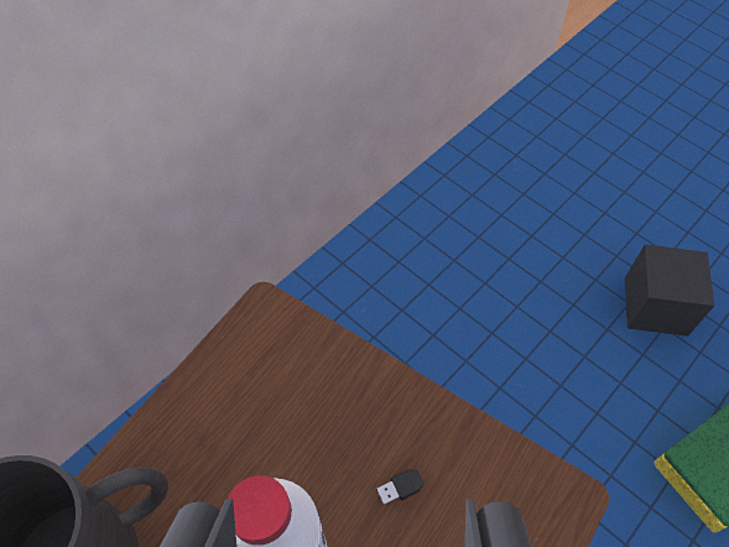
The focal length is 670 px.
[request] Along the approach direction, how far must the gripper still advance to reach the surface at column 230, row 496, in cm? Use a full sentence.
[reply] Depth-wise, along the approach, the surface at column 230, row 496 lies in front of the fingers by 12.6 cm.
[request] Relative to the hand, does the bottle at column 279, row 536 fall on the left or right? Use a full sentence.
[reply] For alignment with the bottle at column 279, row 536, the direction of travel is left.
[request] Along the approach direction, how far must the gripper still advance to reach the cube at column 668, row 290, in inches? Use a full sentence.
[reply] The remaining forward travel before the fingers are even with the cube at column 668, row 290 is 13.0 in.
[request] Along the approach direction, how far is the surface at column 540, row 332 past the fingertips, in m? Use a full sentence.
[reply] To be level with the surface at column 540, row 332, the gripper must still advance 0.354 m.
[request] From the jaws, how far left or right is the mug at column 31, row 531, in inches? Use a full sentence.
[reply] The side offset from the fingertips to the mug at column 31, row 531 works out to 9.1 in left.
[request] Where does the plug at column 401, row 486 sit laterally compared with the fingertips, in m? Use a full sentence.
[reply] To be in line with the plug at column 401, row 486, the fingertips should slide 0.013 m right.
